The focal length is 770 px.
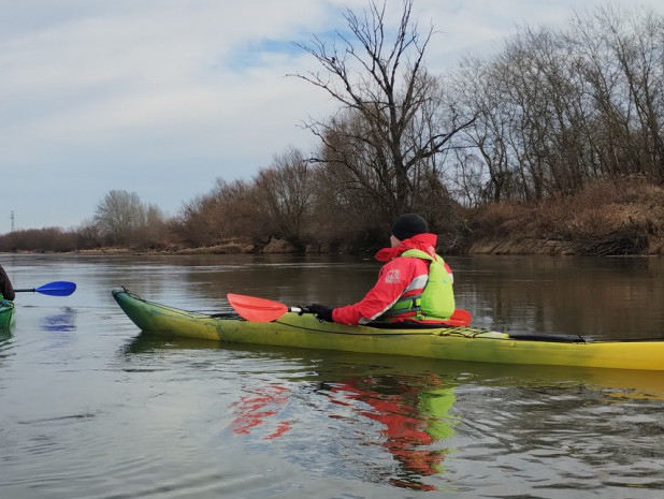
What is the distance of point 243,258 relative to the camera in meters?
42.9

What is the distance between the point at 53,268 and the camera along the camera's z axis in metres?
32.9

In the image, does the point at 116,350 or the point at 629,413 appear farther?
the point at 116,350

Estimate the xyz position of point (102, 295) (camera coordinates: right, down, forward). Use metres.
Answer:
(-5.32, 1.07, 17.42)

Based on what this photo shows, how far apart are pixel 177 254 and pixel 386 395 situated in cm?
4903

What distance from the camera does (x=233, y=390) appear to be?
6.72 m

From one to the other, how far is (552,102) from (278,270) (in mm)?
20493

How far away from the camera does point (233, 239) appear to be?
5410cm

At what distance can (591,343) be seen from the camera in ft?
23.6

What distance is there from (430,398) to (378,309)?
5.82 ft

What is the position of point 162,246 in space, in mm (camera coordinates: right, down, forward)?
(-14070, -263, 62838)

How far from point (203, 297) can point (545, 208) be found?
23.4m

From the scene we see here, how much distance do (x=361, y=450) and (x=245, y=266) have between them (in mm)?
26327

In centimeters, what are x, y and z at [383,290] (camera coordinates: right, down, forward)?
(51, 42, 794)

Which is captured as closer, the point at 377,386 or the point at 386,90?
the point at 377,386

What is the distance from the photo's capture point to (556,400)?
241 inches

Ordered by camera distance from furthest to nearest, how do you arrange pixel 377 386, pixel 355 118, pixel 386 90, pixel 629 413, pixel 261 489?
1. pixel 355 118
2. pixel 386 90
3. pixel 377 386
4. pixel 629 413
5. pixel 261 489

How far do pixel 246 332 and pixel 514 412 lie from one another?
13.8 ft

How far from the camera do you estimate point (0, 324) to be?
11.1 m

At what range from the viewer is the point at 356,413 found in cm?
577

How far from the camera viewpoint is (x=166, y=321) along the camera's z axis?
32.7 feet

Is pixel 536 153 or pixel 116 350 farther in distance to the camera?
pixel 536 153

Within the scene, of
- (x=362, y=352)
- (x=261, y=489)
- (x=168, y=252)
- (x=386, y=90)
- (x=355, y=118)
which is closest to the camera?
(x=261, y=489)
